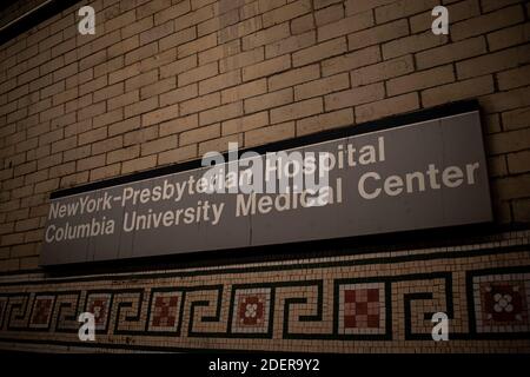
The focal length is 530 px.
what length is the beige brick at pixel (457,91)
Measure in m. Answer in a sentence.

The estimate for the length of the beige brick at pixel (457,91) is 0.27m.

